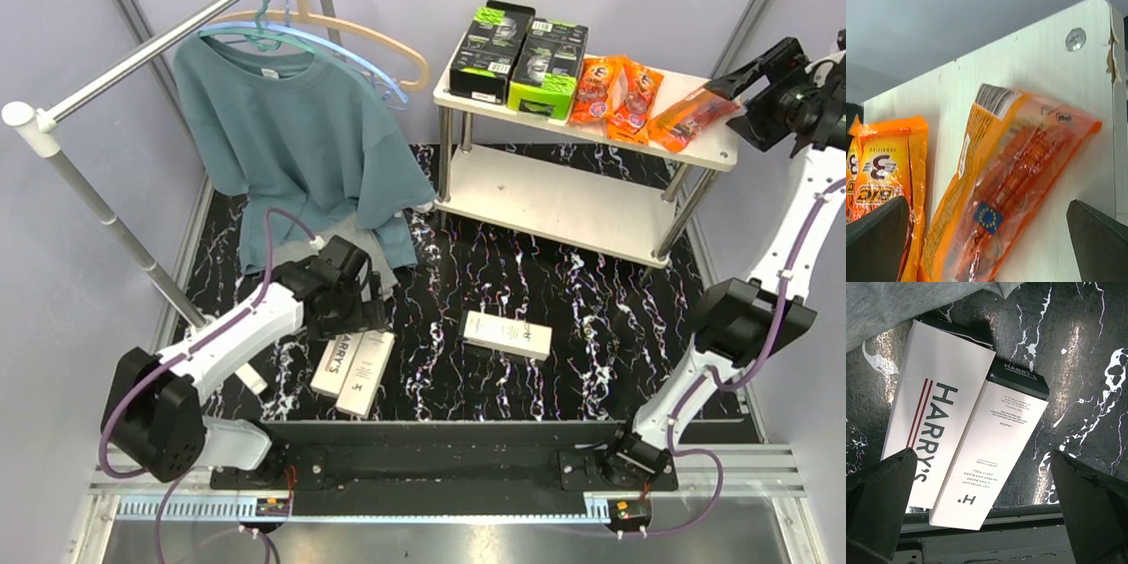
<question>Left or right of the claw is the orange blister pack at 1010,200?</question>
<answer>right</answer>
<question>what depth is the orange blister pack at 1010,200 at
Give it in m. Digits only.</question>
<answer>0.157</answer>
